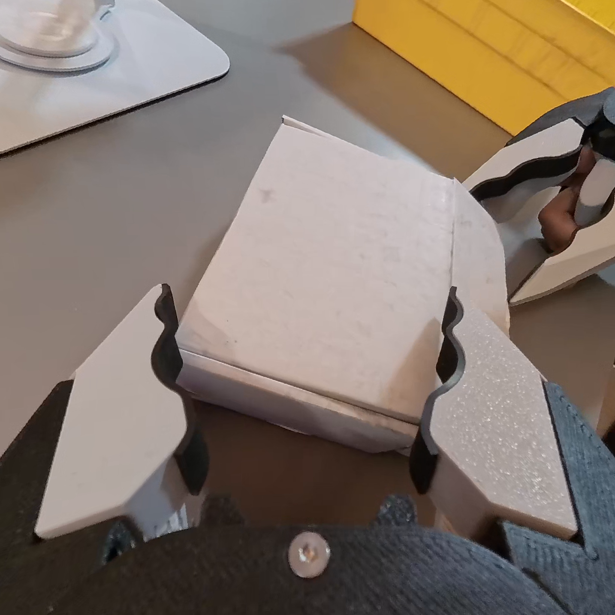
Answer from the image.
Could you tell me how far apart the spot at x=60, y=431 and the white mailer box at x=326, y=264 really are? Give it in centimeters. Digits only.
10.7
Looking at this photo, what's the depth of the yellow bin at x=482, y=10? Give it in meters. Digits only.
0.324
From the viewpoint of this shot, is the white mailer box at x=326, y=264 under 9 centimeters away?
No
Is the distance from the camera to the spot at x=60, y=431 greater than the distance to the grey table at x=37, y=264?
No
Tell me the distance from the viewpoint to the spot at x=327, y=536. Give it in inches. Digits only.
2.0
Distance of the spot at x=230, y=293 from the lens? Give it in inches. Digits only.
5.3
